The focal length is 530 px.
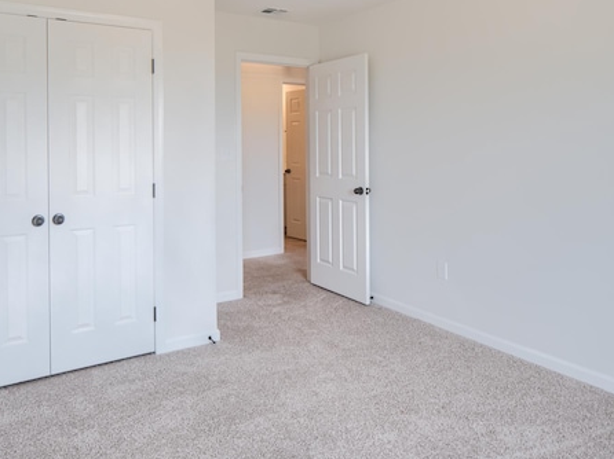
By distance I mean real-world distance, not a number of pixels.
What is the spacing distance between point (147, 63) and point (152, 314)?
1562 millimetres

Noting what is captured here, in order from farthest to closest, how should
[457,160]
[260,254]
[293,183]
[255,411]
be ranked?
[293,183] → [260,254] → [457,160] → [255,411]

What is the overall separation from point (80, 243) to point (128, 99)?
0.91 metres

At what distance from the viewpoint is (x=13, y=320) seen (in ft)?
9.25

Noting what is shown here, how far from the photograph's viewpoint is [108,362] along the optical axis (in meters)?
3.17

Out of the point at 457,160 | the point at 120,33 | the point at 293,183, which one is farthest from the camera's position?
the point at 293,183

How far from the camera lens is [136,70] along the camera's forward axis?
314cm

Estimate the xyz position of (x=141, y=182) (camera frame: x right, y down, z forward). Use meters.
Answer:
(-1.03, -0.29, 3.20)

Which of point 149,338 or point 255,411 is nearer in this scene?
point 255,411

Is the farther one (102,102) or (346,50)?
(346,50)

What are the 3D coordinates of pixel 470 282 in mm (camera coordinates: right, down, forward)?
(1121, 368, 3725)

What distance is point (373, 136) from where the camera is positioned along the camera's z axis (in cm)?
445

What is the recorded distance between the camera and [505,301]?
3.50 meters

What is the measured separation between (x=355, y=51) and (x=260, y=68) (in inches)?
85.8

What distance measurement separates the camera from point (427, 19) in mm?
3902

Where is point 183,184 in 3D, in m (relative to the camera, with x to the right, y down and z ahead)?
(-0.81, -0.29, 3.39)

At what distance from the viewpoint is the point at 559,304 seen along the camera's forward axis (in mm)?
3183

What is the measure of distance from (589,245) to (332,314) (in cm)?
193

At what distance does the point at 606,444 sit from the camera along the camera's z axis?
2.38 meters

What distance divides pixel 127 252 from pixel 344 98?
2.32 m

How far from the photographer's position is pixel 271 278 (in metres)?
5.44

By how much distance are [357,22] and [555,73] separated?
195 cm

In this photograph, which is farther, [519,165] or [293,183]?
[293,183]
